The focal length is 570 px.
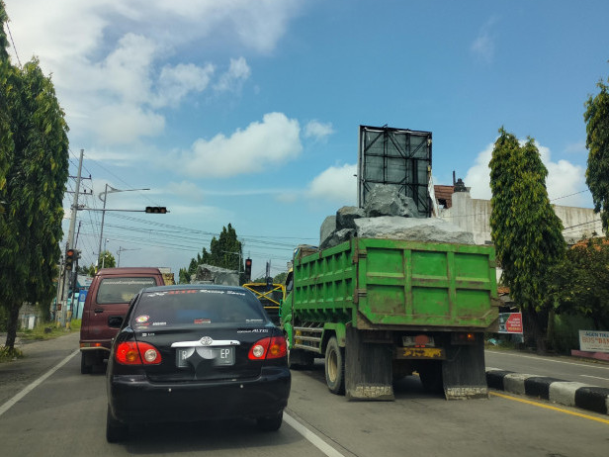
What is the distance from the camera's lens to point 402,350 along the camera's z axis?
8.40 meters

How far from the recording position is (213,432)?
6166 mm

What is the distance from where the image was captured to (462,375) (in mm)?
8768

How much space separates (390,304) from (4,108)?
7.19m

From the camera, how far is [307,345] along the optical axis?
11.1 meters

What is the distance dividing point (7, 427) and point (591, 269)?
21.9 meters

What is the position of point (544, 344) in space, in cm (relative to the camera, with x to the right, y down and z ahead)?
(1047, 507, 2511)

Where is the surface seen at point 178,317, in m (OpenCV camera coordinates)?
(-1.30, 0.91, 5.87)

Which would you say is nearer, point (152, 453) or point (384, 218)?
point (152, 453)

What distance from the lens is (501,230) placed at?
1020 inches

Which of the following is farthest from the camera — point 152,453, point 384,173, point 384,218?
point 384,173

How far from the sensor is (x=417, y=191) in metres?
20.1

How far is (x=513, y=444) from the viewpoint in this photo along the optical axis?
5846mm

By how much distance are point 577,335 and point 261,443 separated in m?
24.6

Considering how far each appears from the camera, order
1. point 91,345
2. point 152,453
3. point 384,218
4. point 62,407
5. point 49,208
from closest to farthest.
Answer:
point 152,453 → point 62,407 → point 384,218 → point 91,345 → point 49,208

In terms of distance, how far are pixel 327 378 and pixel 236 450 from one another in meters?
4.33

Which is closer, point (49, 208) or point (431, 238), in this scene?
point (431, 238)

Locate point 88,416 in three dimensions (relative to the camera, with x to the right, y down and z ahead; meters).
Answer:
(-2.74, 2.39, 7.24)

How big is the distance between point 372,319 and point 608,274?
58.3 feet

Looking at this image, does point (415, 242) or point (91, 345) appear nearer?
point (415, 242)

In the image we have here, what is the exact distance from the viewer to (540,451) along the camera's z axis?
5.58m

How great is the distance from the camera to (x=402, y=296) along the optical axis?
8.23 meters

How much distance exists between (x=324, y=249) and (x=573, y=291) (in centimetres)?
1511
